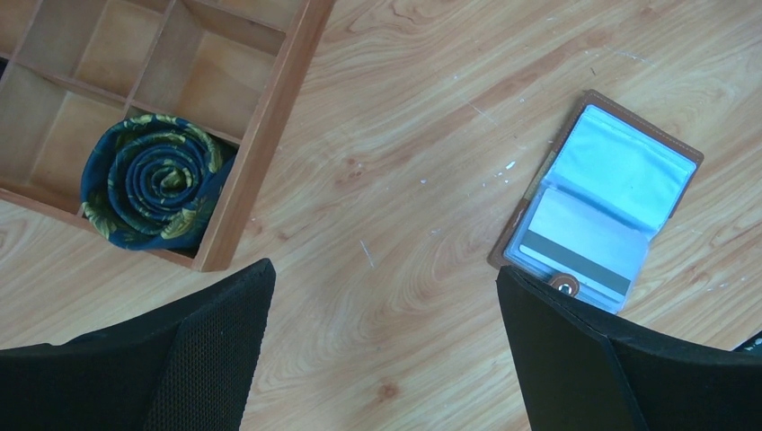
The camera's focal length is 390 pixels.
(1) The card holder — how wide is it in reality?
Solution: 10 cm
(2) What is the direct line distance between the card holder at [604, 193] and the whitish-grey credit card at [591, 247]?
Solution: 4 cm
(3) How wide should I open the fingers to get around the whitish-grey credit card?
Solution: 5 cm
